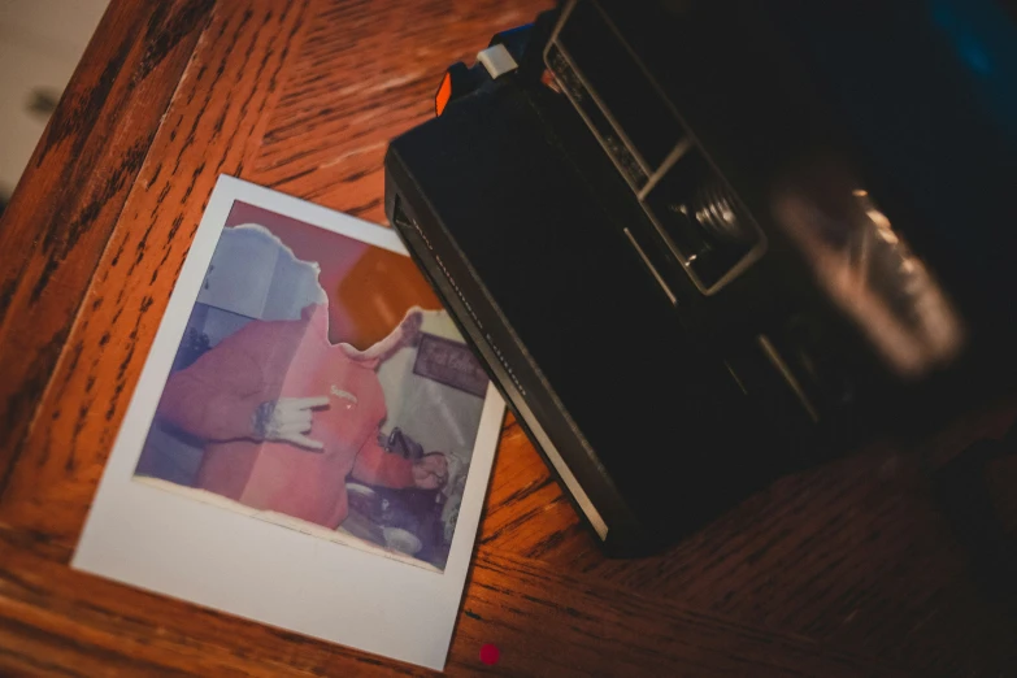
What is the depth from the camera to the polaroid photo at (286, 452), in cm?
25.7
